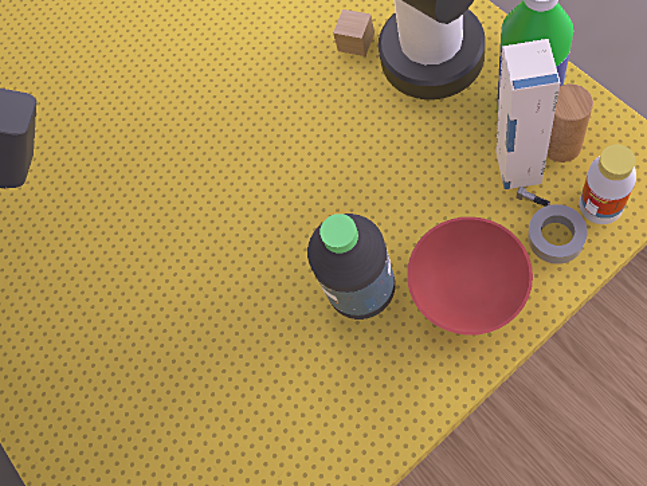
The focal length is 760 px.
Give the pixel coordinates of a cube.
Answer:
(353,32)

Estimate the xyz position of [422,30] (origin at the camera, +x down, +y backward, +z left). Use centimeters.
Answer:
(-21.4, -74.3, -9.9)

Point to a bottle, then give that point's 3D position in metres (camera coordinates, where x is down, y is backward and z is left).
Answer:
[352, 265], at (0.018, -0.642, -0.025)

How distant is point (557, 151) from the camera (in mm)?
746

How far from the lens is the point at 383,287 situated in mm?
696

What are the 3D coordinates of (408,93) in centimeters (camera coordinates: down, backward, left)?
(-16.4, -81.8, -9.4)

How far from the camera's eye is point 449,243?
29.19 inches

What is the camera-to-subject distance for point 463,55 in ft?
2.604

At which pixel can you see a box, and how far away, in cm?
(525, 112), 62.9 cm

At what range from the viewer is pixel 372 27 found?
33.63 inches

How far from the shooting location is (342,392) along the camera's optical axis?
720mm

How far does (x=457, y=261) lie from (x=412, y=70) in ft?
0.700

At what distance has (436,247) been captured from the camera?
739 millimetres

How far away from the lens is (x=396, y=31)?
2.692 feet
